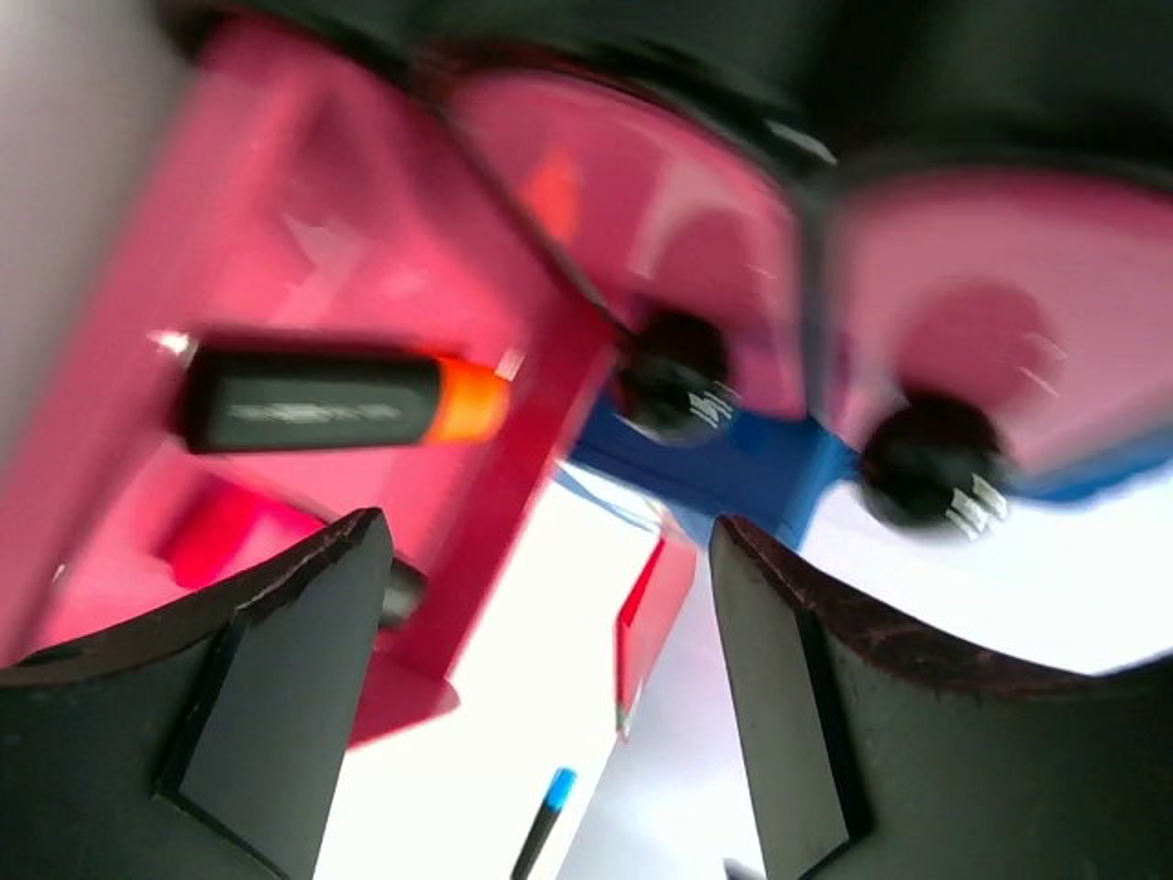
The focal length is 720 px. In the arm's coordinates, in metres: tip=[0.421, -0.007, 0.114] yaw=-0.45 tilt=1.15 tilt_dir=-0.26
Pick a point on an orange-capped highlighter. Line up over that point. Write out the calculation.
Orange-capped highlighter: pixel (259, 395)
Where the gripper would land: (310, 446)
Error right in the image ≈ -0.007 m
Error up in the image ≈ 0.019 m
Image right, in the arm's axes = (cos(yaw), sin(yaw)) = (cos(-0.45), sin(-0.45)) = (0.900, -0.435)
Image up, in the arm's axes = (-sin(yaw), cos(yaw)) = (0.435, 0.900)
Move = error right × image right + error up × image up = -0.007 × (0.900, -0.435) + 0.019 × (0.435, 0.900) = (0.002, 0.020) m
New position = tip + move = (0.421, -0.007) + (0.002, 0.020) = (0.423, 0.013) m
Length of the move = √(0.002² + 0.020²) = 0.02010 m
Lined up before moving (within 0.02 m)? 0.02010 ≥ 0.02, so no
